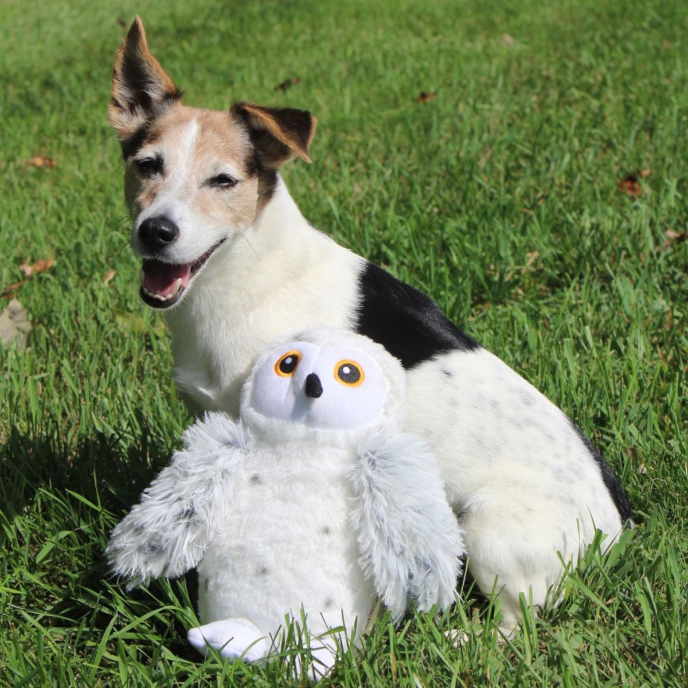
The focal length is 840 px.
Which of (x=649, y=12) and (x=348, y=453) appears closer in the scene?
(x=348, y=453)

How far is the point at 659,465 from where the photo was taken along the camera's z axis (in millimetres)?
3049

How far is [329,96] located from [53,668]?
5529 mm

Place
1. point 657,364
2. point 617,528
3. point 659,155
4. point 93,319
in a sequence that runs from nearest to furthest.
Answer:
1. point 617,528
2. point 657,364
3. point 93,319
4. point 659,155

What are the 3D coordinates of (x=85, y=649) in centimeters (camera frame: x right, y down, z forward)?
(-77, 91, 248)

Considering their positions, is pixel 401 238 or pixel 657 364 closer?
pixel 657 364

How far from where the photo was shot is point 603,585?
2.54 m

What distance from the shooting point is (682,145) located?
216 inches

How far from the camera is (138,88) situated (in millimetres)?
3217

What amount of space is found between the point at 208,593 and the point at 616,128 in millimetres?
4736

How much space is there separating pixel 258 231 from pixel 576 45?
6256 millimetres

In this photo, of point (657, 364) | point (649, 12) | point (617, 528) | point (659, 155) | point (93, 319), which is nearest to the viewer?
point (617, 528)

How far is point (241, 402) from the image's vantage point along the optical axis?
2344mm

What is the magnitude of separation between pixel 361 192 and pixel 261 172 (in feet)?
7.79

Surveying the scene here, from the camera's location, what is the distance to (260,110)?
9.43 feet

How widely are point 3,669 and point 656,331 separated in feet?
9.95

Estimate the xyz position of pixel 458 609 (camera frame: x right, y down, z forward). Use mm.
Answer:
(326, 753, 2375)

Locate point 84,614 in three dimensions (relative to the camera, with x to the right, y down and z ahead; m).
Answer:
(-0.83, 0.86, 2.67)

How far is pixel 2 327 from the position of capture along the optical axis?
4.15 meters

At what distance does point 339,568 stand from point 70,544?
113 centimetres

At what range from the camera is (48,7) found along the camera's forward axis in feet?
37.6

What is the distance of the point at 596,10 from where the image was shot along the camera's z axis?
30.7ft

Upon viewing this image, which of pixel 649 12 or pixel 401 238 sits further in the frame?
pixel 649 12
